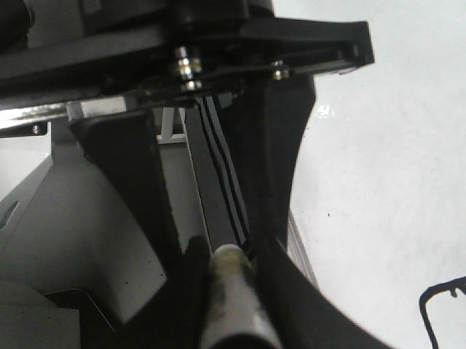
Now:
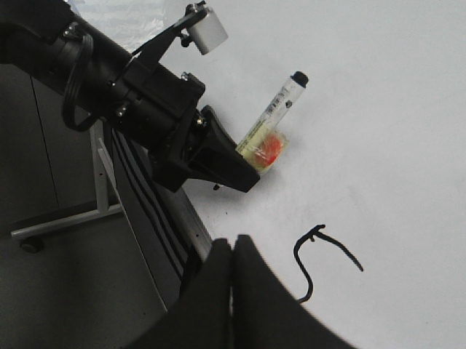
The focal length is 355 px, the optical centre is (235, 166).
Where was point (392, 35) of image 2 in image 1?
out of view
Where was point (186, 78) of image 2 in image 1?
moved
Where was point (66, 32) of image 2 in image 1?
moved
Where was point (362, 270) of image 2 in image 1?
out of view
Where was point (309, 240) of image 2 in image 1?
[448, 293]
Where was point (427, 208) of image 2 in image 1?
out of view
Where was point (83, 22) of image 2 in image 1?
moved
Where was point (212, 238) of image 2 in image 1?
[304, 241]
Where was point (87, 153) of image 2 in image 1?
hidden
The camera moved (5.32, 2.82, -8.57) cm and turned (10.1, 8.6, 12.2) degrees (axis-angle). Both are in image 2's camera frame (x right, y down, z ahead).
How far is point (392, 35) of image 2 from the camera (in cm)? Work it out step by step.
In image 1: out of view, so can't triangulate
Depth by eye ≈ 35.2 cm
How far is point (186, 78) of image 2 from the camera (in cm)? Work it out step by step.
In image 1: it moved, so can't triangulate
Depth by eye ≈ 27.5 cm
